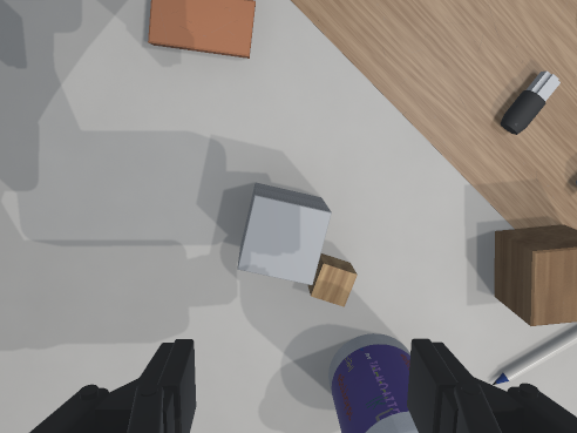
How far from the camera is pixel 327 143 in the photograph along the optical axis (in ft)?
0.987

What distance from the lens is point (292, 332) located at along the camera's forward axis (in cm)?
32.9

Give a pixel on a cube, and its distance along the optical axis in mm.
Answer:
(333, 281), 298 mm

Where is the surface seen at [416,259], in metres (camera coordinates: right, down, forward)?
(0.086, 0.029, 0.323)

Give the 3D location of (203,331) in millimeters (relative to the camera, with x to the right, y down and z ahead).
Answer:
(-58, 78, 325)

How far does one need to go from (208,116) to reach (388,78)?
11.4 centimetres

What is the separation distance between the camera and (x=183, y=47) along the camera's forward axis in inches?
10.59

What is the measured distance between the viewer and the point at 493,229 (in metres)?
0.321

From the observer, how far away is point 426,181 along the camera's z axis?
12.23 inches

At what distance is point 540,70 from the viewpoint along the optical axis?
0.978 ft

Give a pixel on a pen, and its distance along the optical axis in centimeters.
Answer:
(571, 338), 33.5 centimeters

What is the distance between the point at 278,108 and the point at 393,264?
12.8 centimetres

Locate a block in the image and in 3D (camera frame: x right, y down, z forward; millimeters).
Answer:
(284, 234), at (-2, 10, 267)

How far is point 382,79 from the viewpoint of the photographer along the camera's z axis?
0.962 feet

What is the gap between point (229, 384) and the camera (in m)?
0.335

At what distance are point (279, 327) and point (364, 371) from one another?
65 millimetres

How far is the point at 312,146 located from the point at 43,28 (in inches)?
6.85

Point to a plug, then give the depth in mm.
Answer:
[529, 102], 288 mm

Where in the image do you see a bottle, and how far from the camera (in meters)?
(372, 386), 0.278 meters
